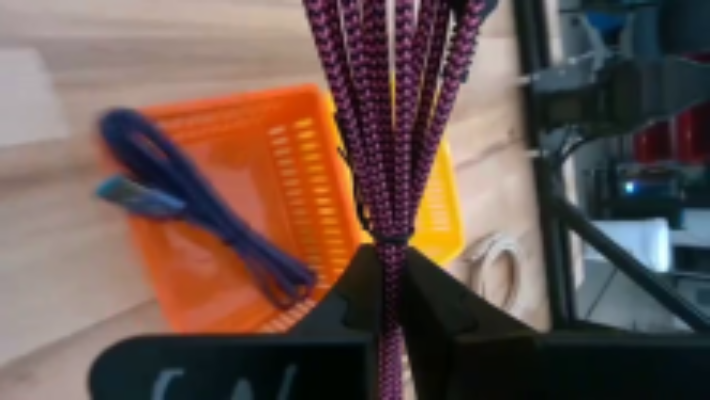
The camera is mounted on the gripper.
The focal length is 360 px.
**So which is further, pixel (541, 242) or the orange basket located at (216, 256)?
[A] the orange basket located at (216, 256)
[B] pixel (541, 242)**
B

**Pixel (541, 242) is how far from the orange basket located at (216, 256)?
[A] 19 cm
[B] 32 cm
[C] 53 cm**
C

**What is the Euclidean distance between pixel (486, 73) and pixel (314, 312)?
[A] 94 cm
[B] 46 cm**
B

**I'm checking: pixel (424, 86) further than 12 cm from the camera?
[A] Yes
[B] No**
B

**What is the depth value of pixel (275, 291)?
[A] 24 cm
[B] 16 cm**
A

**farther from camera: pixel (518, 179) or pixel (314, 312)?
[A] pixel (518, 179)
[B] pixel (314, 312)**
A

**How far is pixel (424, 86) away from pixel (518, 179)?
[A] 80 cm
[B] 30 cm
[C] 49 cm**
C

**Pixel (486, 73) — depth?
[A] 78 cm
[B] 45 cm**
B

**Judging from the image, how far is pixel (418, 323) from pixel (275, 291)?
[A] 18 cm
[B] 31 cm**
A

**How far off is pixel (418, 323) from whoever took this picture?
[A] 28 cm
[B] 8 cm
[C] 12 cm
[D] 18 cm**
B

